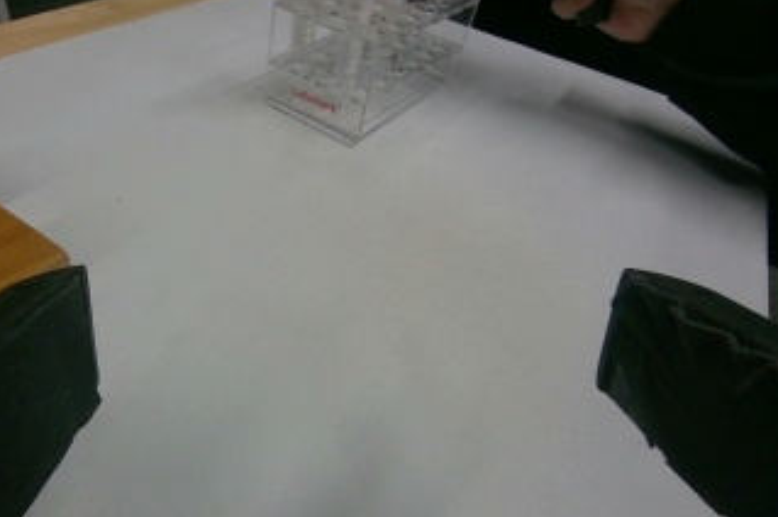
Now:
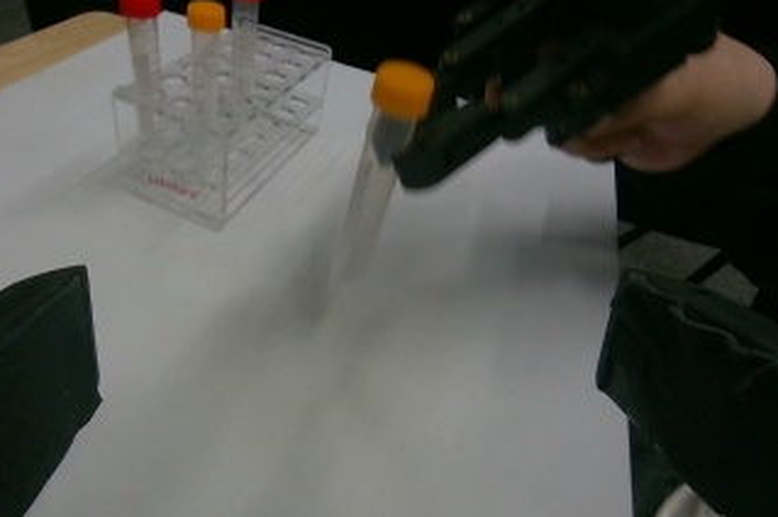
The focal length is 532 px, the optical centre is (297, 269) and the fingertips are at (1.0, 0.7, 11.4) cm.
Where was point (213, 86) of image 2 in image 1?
[368, 6]
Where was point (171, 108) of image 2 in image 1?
[327, 21]
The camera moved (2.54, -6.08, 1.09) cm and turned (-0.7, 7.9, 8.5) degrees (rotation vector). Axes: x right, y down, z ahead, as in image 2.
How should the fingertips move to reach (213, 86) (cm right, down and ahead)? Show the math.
Match in image 1: (368, 6)
Lens distortion: small
Without the rotation = (368, 6) rotated by (0.7, -7.9, -8.5) degrees = (255, -3)
Disparity in y = -3 - 86 = -89 px
Pixels from centre = -3 - 269 = -272 px
Depth = (focal length * move down - pixels from centre * move ahead) / disparity = (532 * (-6.08) - (-272) * 1.09) / (-89) = (-3234.56 - (-296.48)) / (-89) = -2938.08 / (-89) = 33.0 cm
Right of the camera = (x - centre x) * depth / focal length = (213 - 297) * 33.0 / 532 = -5.2 cm
Down from the camera = (y - centre y) * depth / focal length = (86 - 269) * 33.0 / 532 = -11.4 cm
Offset = (right, down, depth) - fingertips = (-5.2, -11.4, 33.0) - (1.0, 0.7, 11.4) = (-6.2, -12.1, 21.6) cm
Would the fingertips close on that exact spot? no
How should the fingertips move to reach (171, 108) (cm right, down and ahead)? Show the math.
Match in image 1: (327, 21)
Lens distortion: small
Without the rotation = (327, 21) rotated by (0.7, -7.9, -8.5) degrees = (216, 15)
Disparity in y = 15 - 108 = -93 px
Pixels from centre = 15 - 269 = -254 px
Depth = (focal length * move down - pixels from centre * move ahead) / disparity = (532 * (-6.08) - (-254) * 1.09) / (-93) = (-3234.56 - (-276.86)) / (-93) = -2957.7 / (-93) = 31.8 cm
Right of the camera = (x - centre x) * depth / focal length = (171 - 297) * 31.8 / 532 = -7.5 cm
Down from the camera = (y - centre y) * depth / focal length = (108 - 269) * 31.8 / 532 = -9.6 cm
Offset = (right, down, depth) - fingertips = (-7.5, -9.6, 31.8) - (1.0, 0.7, 11.4) = (-8.5, -10.3, 20.4) cm
Would the fingertips close on that exact spot? no
